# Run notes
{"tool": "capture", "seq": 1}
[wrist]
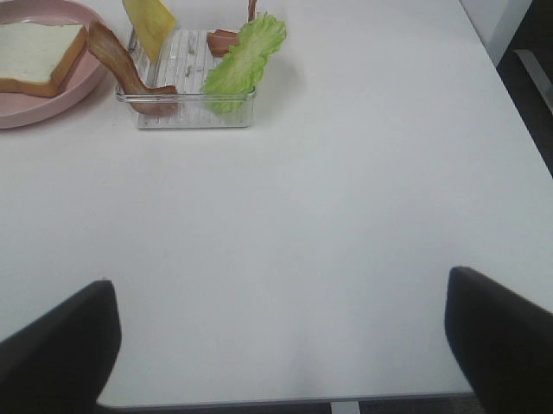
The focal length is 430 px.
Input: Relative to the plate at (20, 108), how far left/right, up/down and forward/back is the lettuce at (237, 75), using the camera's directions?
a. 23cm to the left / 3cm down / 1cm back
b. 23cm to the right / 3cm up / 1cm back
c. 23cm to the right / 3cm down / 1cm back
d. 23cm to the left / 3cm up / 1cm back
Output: b. 23cm to the right / 3cm up / 1cm back
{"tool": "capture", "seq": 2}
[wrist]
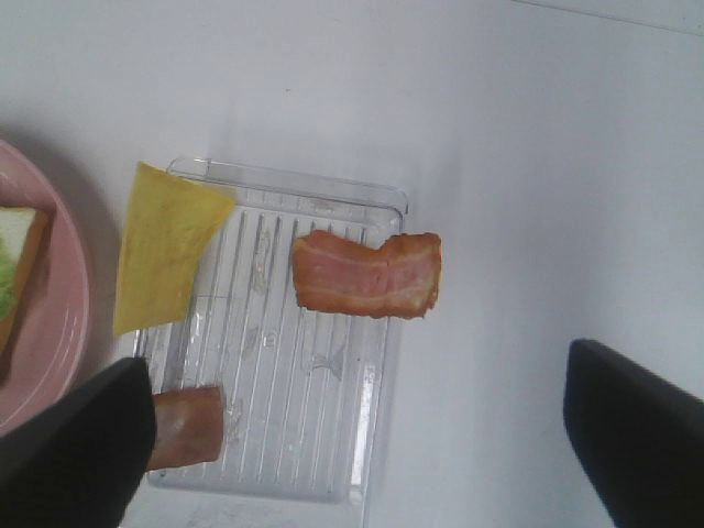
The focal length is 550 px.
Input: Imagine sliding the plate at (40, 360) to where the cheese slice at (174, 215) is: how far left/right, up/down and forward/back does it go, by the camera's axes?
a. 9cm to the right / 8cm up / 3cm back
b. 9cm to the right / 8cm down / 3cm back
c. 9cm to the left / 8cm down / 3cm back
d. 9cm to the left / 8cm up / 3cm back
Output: a. 9cm to the right / 8cm up / 3cm back
